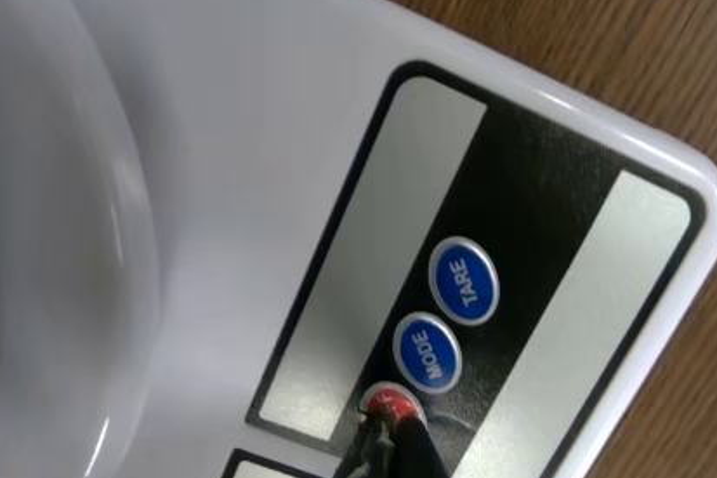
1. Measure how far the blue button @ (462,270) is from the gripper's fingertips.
Around 3 centimeters.
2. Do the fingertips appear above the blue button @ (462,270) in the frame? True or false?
False.
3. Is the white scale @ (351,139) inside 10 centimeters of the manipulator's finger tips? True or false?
True.
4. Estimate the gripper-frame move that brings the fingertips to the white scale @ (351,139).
1 centimeter left / 5 centimeters up / 1 centimeter forward.
